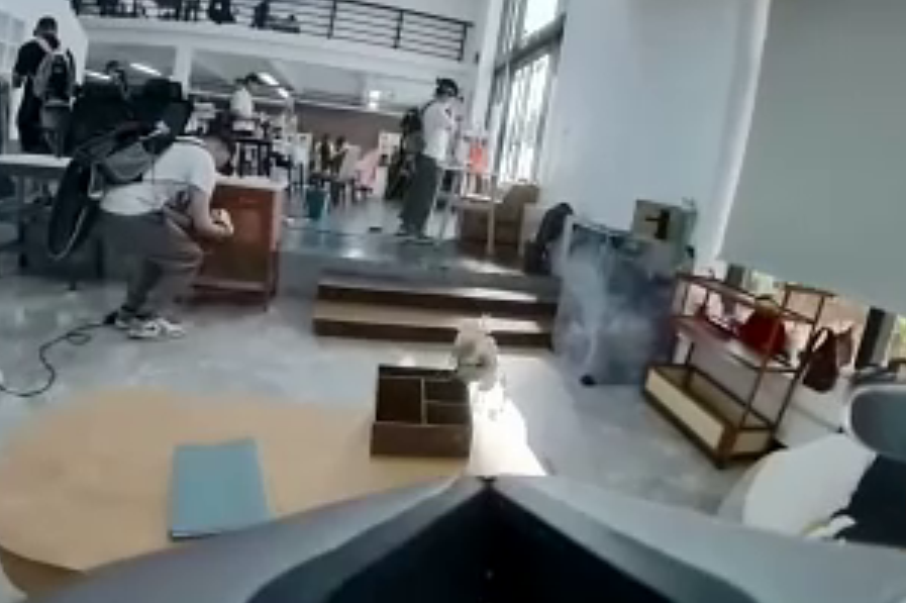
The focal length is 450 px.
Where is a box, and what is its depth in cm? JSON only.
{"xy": [419, 404], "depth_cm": 88.2}
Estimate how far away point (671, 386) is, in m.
1.926
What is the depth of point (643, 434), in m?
1.788
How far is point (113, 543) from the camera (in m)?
0.452
